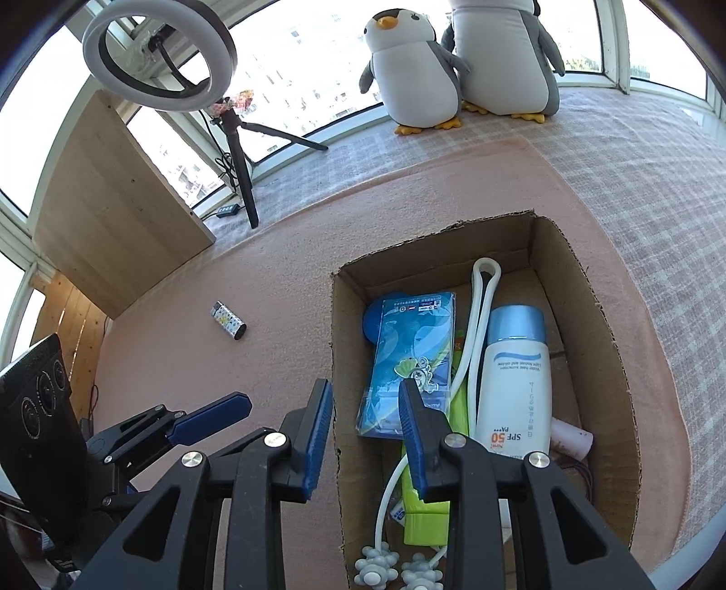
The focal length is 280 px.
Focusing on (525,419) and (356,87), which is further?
(356,87)

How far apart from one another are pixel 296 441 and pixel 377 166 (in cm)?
38.0

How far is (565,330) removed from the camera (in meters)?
0.168

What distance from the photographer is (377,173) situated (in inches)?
13.84

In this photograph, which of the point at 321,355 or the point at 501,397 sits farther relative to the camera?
the point at 321,355

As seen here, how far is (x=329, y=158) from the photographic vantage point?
425 mm

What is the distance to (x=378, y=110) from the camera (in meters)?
0.412

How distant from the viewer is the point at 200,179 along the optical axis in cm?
48.6

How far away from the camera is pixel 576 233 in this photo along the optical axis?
0.205 m

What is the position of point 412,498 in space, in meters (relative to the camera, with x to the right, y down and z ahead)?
(0.027, 0.102, 0.131)

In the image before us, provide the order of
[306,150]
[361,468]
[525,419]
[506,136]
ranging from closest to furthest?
1. [525,419]
2. [361,468]
3. [506,136]
4. [306,150]

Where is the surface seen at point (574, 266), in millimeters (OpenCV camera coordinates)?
(134, -31, 141)

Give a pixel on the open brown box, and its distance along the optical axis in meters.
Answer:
[587,292], 0.131 meters

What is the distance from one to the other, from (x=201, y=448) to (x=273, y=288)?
221mm

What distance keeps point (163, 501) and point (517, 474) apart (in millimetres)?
99

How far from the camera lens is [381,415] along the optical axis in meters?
0.171

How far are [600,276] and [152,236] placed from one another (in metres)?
0.686

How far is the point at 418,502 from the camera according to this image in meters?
0.126
